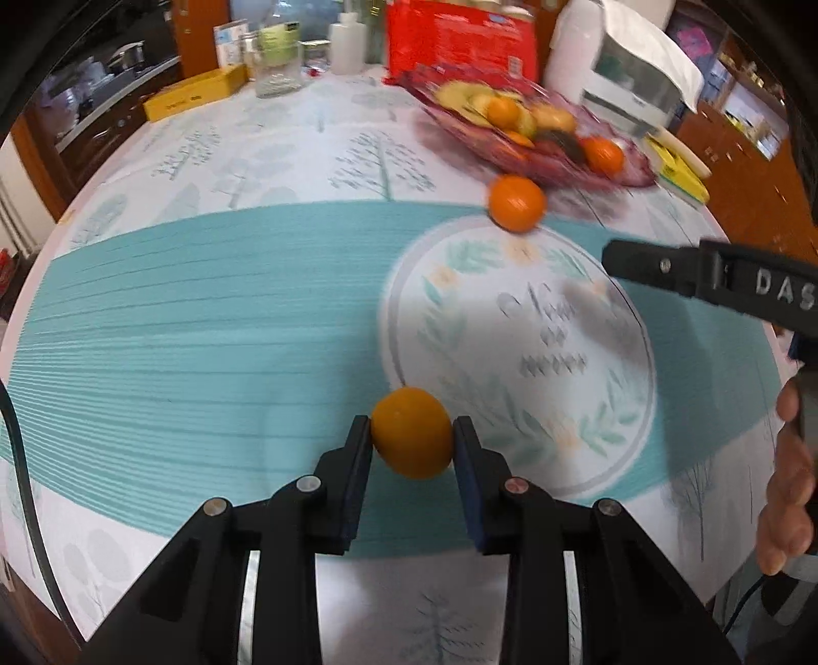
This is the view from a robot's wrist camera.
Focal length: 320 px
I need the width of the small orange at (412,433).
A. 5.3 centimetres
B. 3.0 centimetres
B.
